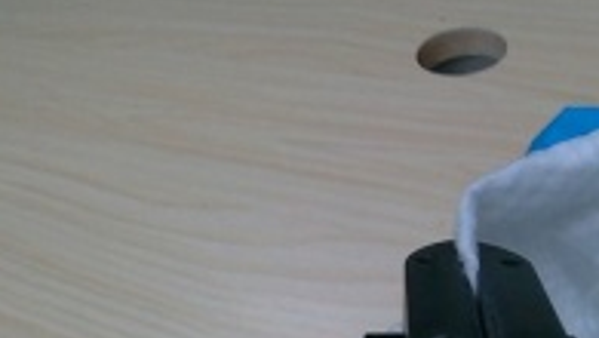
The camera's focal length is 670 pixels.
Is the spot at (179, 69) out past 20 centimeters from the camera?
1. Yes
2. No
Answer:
1.
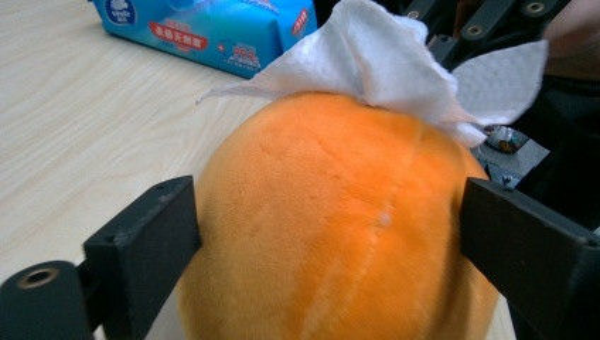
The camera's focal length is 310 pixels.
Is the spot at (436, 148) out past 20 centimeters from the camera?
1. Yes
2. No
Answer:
2.
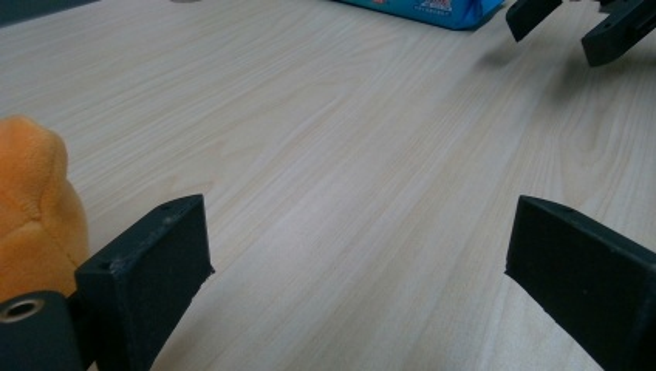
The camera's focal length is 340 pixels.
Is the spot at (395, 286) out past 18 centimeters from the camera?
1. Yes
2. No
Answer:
2.
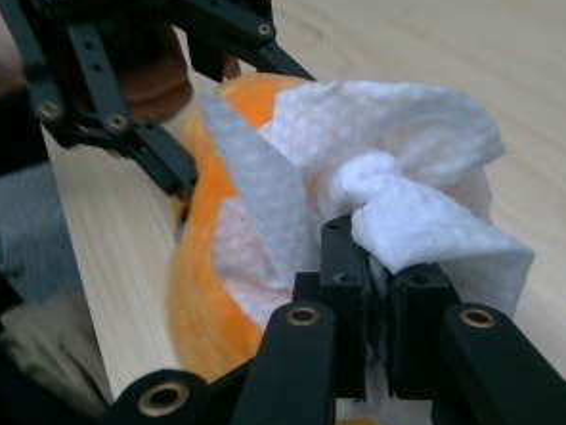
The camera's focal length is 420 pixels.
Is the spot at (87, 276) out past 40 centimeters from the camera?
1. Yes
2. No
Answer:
2.
